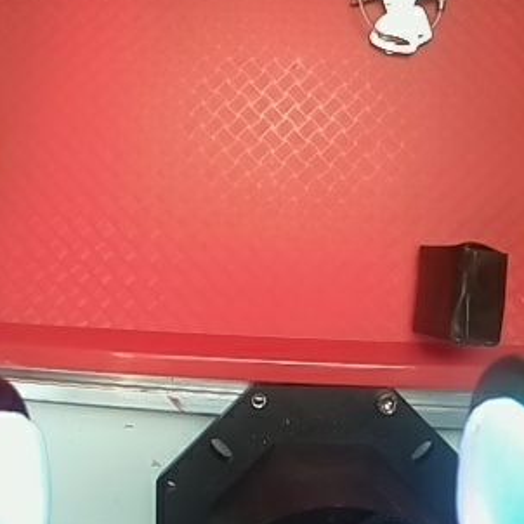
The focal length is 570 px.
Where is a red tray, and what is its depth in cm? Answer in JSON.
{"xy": [228, 301], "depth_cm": 28.5}
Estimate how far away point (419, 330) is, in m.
0.27
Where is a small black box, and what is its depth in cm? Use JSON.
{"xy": [460, 294], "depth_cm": 22.8}
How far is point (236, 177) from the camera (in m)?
0.29
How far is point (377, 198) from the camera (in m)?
0.29
